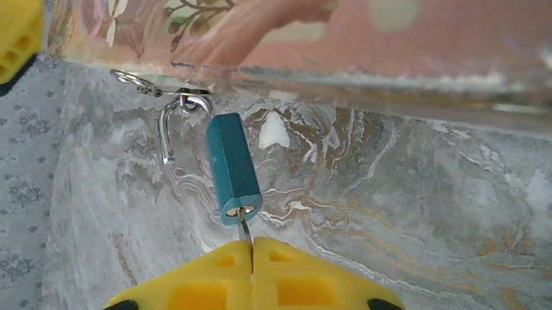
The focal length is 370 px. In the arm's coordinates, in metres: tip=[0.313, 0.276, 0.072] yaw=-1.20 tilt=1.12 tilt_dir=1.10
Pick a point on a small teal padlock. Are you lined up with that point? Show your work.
Small teal padlock: at (233, 171)
Going straight down, the gripper lands at: (384, 250)
Error right in the picture ≈ -0.003 m
Error up in the picture ≈ 0.023 m
Picture right, in the arm's axes = (cos(yaw), sin(yaw)) = (cos(-1.20), sin(-1.20)) = (0.362, -0.932)
Picture up, in the arm's axes = (-sin(yaw), cos(yaw)) = (0.932, 0.362)
Move = error right × picture right + error up × picture up = -0.003 × (0.362, -0.932) + 0.023 × (0.932, 0.362) = (0.020, 0.011) m
Target = tip + move = (0.313, 0.276) + (0.020, 0.011) = (0.333, 0.287) m
Length of the move = √(0.020² + 0.011²) = 0.023 m
Lined up (within 0.02 m)? 0.023 ≥ 0.02, so no
